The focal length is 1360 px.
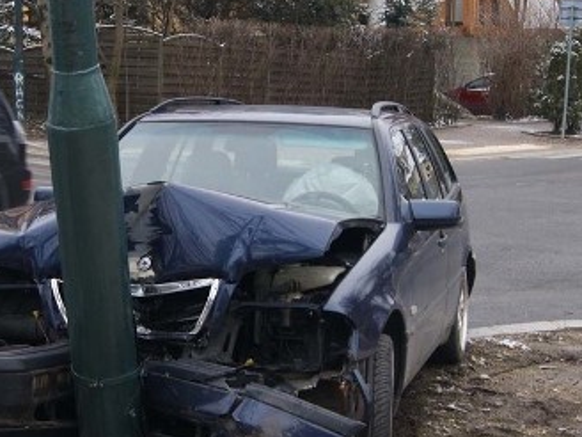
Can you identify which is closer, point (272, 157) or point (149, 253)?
point (149, 253)

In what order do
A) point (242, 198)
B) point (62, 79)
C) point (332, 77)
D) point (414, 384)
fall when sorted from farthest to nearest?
point (332, 77)
point (414, 384)
point (242, 198)
point (62, 79)

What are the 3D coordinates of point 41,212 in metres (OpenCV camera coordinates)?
(-1.18, -0.03, 6.38)

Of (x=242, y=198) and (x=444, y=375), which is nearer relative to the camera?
(x=242, y=198)

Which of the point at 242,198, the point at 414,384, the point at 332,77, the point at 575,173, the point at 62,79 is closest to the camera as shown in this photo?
the point at 62,79

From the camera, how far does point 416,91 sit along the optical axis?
112 feet

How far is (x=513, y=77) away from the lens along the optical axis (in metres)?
40.2

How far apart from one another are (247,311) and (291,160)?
4.87 feet

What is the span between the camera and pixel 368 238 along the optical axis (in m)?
6.14

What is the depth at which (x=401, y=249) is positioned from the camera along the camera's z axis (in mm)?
6204

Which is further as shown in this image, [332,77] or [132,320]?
[332,77]

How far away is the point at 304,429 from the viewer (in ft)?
15.9

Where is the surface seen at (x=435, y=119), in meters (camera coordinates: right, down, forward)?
(3.78, -2.58, 35.79)

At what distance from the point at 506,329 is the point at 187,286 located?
4789 millimetres

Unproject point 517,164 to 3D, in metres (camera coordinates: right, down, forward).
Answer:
(4.36, -1.04, 26.42)

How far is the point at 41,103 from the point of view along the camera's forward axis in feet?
91.9

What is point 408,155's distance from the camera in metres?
7.42

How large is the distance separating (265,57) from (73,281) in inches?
960

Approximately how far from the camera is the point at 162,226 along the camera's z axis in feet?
18.3

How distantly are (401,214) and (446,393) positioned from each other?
1.65m

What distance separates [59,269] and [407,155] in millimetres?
2426

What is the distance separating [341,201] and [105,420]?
198cm

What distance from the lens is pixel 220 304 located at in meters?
5.38
